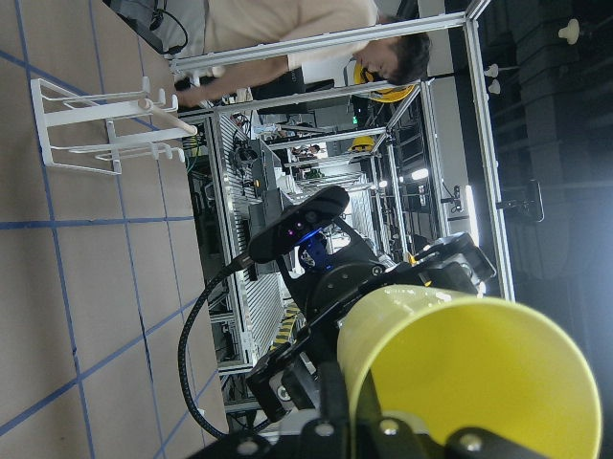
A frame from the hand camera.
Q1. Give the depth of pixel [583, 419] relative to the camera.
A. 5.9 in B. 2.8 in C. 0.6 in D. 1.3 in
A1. A. 5.9 in

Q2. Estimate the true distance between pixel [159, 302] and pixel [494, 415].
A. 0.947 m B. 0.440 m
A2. A. 0.947 m

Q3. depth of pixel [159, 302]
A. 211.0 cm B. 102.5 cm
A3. B. 102.5 cm

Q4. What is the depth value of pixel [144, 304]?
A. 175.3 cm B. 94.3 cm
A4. B. 94.3 cm

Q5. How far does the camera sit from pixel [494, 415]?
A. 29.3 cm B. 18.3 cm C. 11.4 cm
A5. B. 18.3 cm

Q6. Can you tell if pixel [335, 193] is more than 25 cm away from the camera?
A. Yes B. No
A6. A. Yes

